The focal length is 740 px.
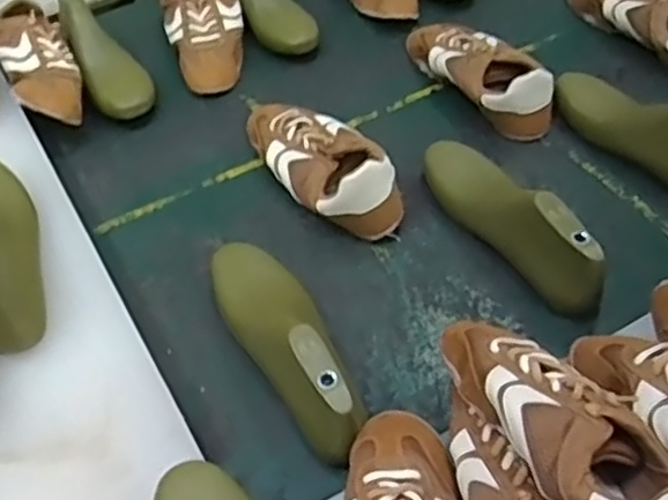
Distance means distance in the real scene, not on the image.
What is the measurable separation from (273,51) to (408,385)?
55.0 centimetres

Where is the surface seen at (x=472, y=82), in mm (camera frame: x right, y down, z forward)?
(166, -201, 902)

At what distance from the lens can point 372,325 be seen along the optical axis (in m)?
0.73

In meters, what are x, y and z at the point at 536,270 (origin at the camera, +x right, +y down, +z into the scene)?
(0.198, 0.021, 0.733)

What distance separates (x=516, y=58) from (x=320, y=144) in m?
0.28

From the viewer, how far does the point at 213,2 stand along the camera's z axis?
1.03m

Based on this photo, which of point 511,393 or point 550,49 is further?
point 550,49

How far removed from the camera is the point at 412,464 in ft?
1.78

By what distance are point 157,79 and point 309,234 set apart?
1.205ft

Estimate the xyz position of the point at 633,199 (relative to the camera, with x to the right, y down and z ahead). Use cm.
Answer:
(33.5, -5.7, 84.1)

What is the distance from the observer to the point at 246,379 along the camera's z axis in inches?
27.24

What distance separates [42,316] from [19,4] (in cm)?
52.5

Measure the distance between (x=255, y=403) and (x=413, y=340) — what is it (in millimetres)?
163

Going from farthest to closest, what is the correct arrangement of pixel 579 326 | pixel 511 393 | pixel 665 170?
pixel 665 170 → pixel 579 326 → pixel 511 393

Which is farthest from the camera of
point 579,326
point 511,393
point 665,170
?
point 665,170

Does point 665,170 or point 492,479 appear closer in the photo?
point 492,479

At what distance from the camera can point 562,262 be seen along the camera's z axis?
70.5cm

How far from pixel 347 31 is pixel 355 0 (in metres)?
0.07

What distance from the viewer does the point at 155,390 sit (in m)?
0.65

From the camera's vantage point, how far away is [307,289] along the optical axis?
75.3cm

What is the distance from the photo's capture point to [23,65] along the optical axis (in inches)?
35.89

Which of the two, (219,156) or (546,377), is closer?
(546,377)

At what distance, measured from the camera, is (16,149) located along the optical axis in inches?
33.60
